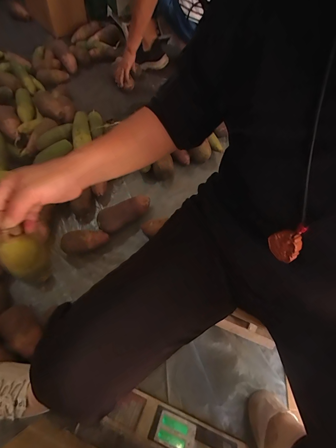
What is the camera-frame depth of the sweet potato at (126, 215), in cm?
80.5
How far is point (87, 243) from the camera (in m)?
0.733
